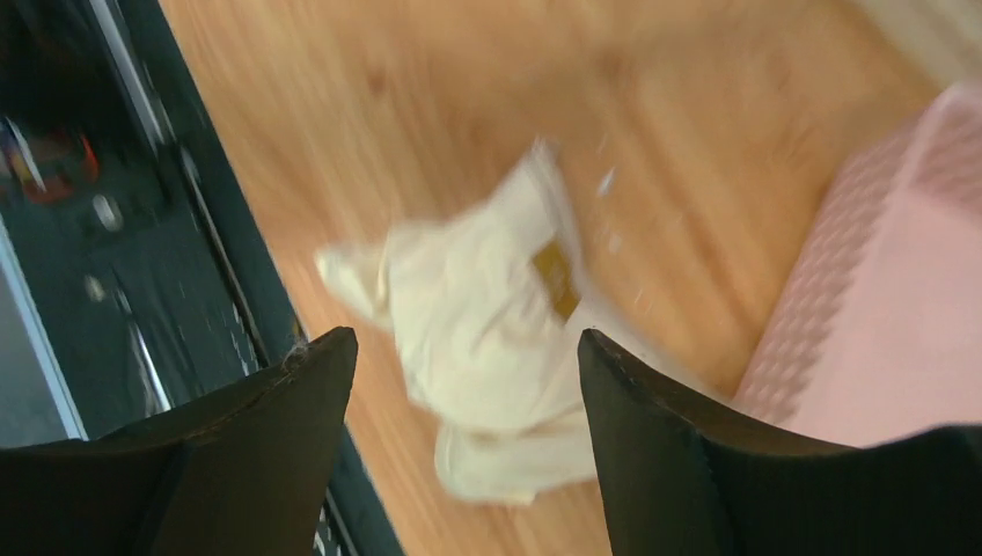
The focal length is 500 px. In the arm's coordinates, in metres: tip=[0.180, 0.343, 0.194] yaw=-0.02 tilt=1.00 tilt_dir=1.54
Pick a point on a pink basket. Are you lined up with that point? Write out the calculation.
Pink basket: at (864, 373)
Going straight down, the gripper lands at: (472, 340)
Gap right in the picture ~ 0.253 m
Gap up in the picture ~ -0.022 m
Picture right, in the arm's axes = (cos(yaw), sin(yaw)) = (cos(-0.02), sin(-0.02)) = (1.000, -0.020)
Picture up, in the arm's axes = (-sin(yaw), cos(yaw)) = (0.020, 1.000)
Move = gap right * picture right + gap up * picture up = 0.253 * (1.000, -0.020) + (-0.022) * (0.020, 1.000) = (0.253, -0.027) m
New position = tip + move = (0.180, 0.343) + (0.253, -0.027) = (0.433, 0.316) m
Distance to move = sqrt(0.253**2 + (-0.027)**2) = 0.254 m
Lined up (within 0.02 m)? 0.254 >= 0.02, so no
